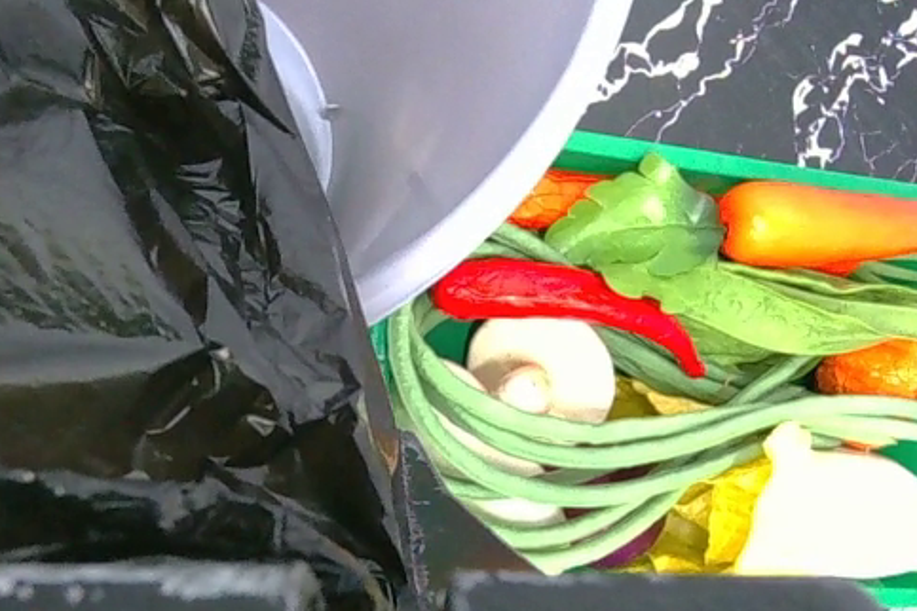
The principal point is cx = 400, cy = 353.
(1) Identify the carrot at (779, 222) and give its position relative to the camera as x, y, z in millimeters, using the axes x right, y down, z forward.
Solution: (198, -68, 385)
(2) What would the coordinates of the leaf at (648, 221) be in the camera's reference frame (x right, y down, z forward), in millimeters?
Solution: (130, -69, 389)
